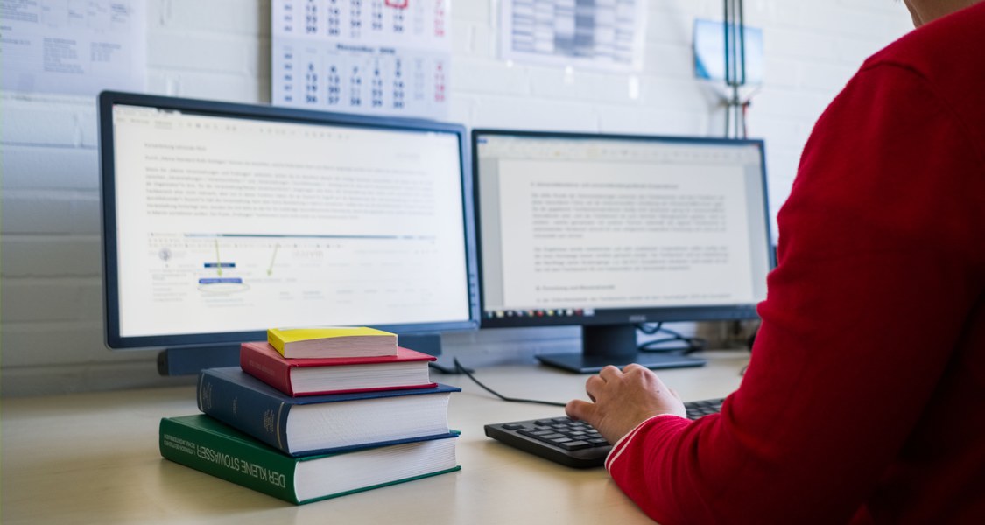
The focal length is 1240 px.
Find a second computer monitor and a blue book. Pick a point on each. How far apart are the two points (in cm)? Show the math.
Second computer monitor: pixel (620, 235), depth ~ 194.8 cm
Blue book: pixel (322, 414), depth ~ 115.4 cm
Gap in the image plane ~ 40.1 cm
Depth gap = 194.8 - 115.4 = 79.4 cm
Distance = sqrt(gap in the image plane**2 + depth gap**2) = sqrt(40.1**2 + 79.4**2) = 89.0 cm
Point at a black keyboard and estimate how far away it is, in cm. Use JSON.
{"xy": [573, 437], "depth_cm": 130.1}
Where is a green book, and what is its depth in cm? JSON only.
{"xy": [299, 472], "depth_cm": 113.0}
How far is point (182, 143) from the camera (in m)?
1.628
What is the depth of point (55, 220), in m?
1.723
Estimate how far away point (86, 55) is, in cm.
173.7
